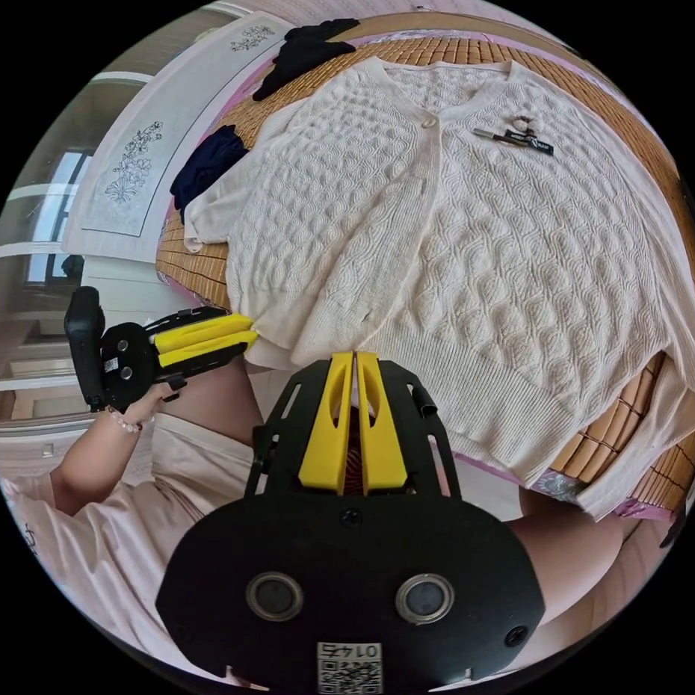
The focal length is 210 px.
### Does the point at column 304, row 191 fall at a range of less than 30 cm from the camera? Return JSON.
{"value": true}

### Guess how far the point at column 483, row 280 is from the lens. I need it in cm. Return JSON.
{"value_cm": 13}

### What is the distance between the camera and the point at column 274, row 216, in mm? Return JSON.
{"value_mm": 221}

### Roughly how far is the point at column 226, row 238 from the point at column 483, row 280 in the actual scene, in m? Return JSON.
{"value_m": 0.35}

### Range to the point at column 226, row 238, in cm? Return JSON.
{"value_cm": 28}

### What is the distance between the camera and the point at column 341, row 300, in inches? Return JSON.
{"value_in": 7}

